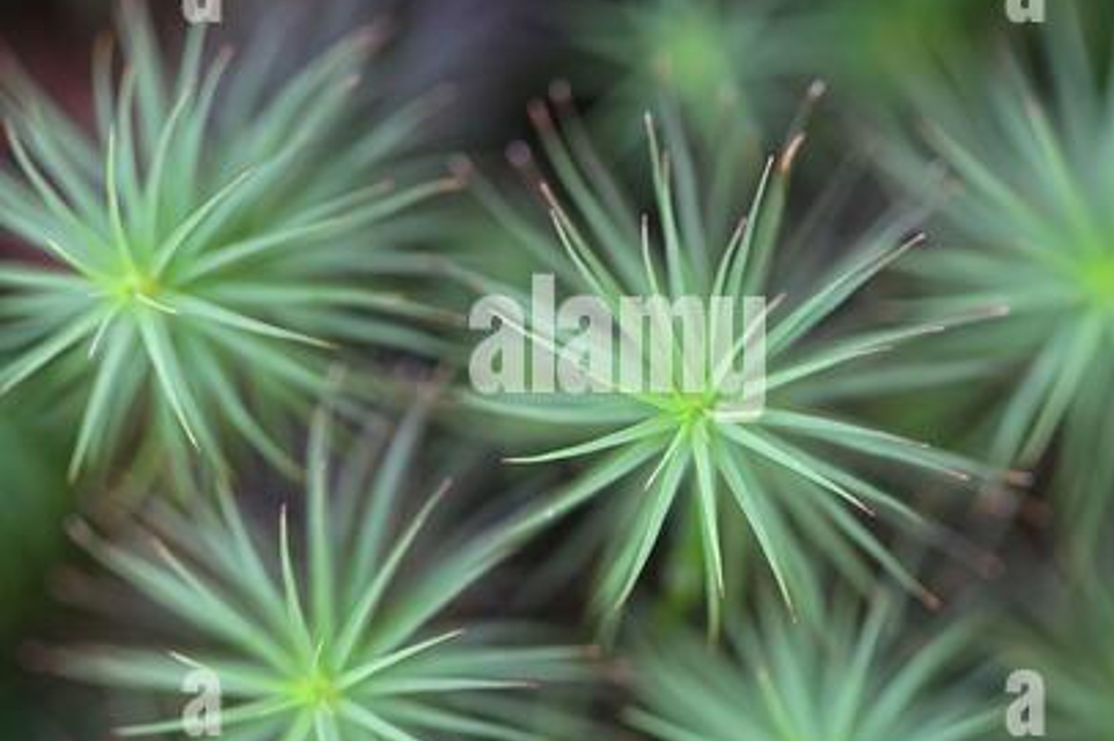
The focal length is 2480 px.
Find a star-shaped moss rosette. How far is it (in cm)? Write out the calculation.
Pixel: (714, 402)
Edges: (517, 149), (928, 599)
Size in pixels = √((928 − 517)² + (599 − 149)²) = 609 px
Actual size ≈ 2.0 cm
Distance = focal length × actual size / size in pixels = 2480 × 2.0 / 609 = 8.1 cm
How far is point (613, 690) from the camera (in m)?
0.089
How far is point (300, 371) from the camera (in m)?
0.084
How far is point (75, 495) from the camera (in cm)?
8.9
